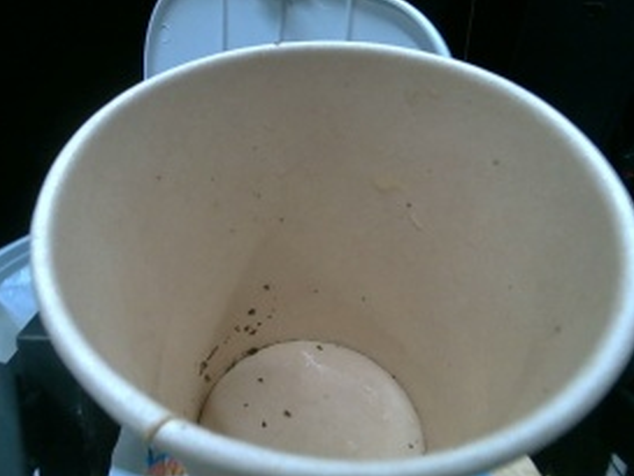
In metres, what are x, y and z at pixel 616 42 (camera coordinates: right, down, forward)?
(0.763, -0.503, 1.391)

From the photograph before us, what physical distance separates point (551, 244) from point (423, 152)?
0.095 ft

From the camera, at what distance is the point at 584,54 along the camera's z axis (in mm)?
1457

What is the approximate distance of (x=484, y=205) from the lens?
0.303 ft

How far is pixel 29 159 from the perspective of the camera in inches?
52.70

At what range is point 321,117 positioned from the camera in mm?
100

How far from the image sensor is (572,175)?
2.99 inches

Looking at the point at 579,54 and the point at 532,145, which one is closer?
the point at 532,145

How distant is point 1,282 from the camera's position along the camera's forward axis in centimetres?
22.2

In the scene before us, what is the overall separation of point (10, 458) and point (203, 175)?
60 mm

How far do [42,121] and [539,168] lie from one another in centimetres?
149.5

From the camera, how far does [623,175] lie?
1.801m

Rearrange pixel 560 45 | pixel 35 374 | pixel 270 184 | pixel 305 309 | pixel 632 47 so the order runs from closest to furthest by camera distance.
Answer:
pixel 35 374, pixel 270 184, pixel 305 309, pixel 632 47, pixel 560 45

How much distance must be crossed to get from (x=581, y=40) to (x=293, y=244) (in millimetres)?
1594

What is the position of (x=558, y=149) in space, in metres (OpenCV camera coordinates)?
(0.035, -0.013, 0.078)

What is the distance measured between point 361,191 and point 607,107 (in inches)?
61.97

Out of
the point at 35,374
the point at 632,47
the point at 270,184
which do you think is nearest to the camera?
the point at 35,374

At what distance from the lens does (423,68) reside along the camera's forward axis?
9.1 centimetres

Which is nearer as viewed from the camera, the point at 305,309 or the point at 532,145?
the point at 532,145

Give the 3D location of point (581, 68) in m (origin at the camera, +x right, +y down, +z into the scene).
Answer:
(0.716, -0.465, 1.469)

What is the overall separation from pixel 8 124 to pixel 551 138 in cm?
149.7

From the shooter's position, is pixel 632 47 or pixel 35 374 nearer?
pixel 35 374

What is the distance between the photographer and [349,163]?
10.9 centimetres
